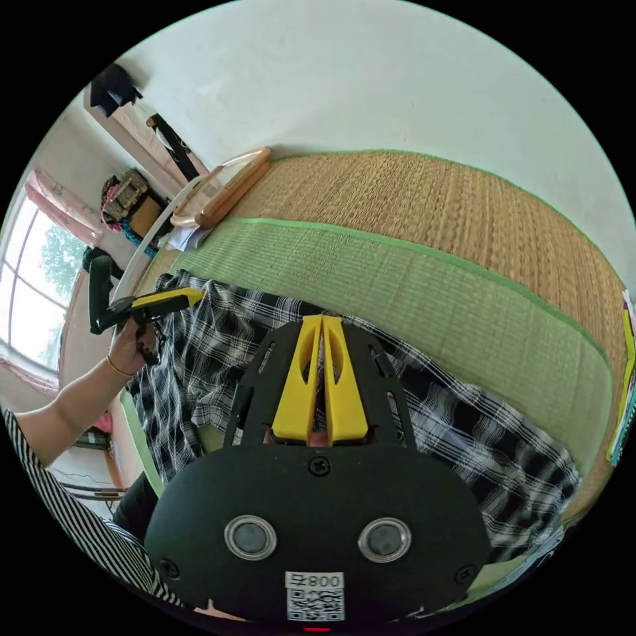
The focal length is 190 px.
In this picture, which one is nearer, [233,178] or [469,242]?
[469,242]

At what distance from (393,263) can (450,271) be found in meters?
0.081

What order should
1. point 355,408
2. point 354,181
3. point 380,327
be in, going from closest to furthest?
point 355,408, point 380,327, point 354,181

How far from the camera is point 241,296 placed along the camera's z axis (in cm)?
30.9

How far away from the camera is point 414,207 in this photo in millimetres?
258

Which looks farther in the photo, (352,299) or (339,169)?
(339,169)

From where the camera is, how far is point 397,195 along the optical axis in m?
0.276

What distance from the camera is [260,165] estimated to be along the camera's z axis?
1.492 feet

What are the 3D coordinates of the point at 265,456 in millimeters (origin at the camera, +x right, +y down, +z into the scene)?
(-16, 39, 46)

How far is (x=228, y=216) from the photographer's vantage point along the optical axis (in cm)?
45.7

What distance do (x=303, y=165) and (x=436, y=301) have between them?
1.659ft

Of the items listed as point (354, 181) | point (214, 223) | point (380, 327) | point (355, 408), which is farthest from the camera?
point (214, 223)

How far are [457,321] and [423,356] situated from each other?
0.222ft

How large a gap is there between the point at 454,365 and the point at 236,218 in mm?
573

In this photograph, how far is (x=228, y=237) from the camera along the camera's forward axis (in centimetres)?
41.6

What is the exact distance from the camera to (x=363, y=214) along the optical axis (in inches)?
11.35

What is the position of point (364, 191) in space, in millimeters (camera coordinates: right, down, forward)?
(85, -260, 305)

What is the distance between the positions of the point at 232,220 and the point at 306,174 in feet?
0.772

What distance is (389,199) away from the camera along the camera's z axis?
0.279 metres

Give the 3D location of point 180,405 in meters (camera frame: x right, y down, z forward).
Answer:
(-0.272, 0.158, 0.280)

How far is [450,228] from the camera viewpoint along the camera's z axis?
0.225 meters

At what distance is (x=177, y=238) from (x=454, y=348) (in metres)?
0.880
